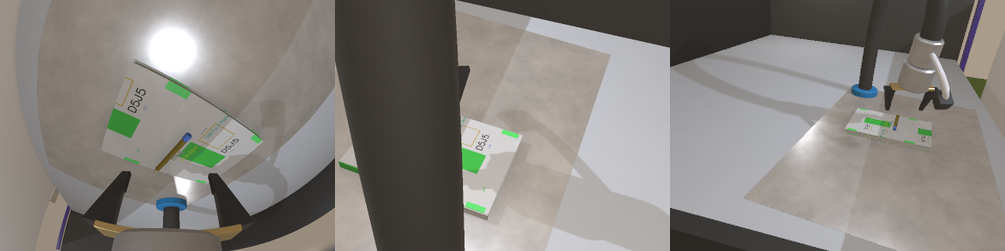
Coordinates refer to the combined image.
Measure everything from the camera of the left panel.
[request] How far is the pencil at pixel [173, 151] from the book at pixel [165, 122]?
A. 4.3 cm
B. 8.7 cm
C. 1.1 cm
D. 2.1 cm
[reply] A. 4.3 cm
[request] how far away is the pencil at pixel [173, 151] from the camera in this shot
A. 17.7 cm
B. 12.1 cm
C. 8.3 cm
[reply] A. 17.7 cm
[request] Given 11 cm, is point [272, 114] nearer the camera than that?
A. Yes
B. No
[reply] B. No
